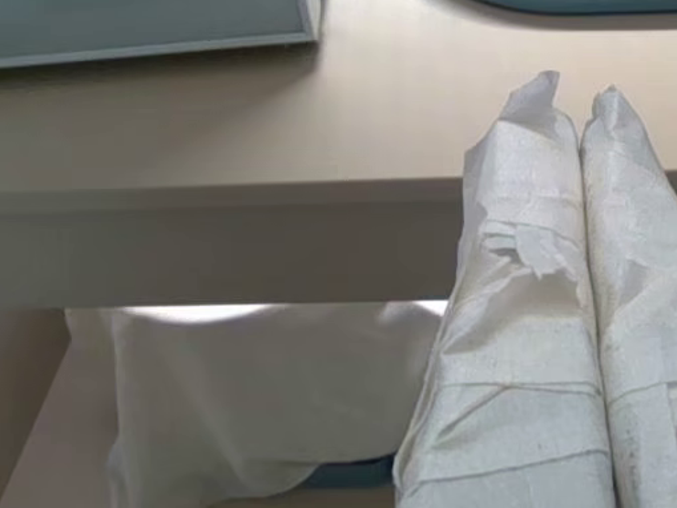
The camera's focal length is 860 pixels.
Compared with point x=520, y=67, is point x=313, y=451 closer to the camera?
nope
How far back from the lens is point x=182, y=387? Give it in millimetres. Number only.
764
Need depth of point x=7, y=283 from the camera. Give it in millimetres. Number only.
510
what is distance between point x=479, y=105 and point x=7, y=283
Give it in millimetres. Number only.
275
